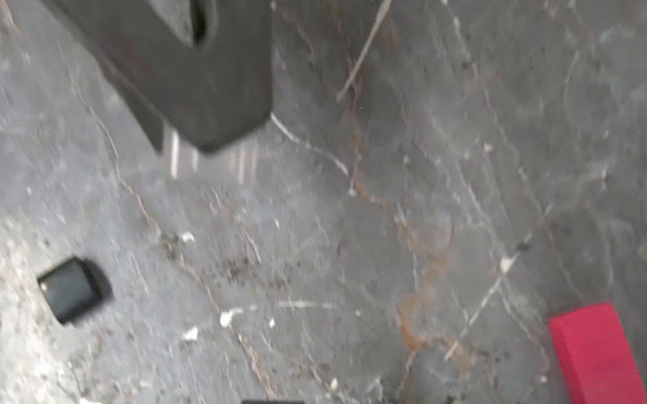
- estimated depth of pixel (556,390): 15.8 cm
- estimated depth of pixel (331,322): 15.6 cm
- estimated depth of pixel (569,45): 18.8 cm
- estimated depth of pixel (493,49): 18.5 cm
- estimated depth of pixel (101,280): 15.2 cm
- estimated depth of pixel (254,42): 8.2 cm
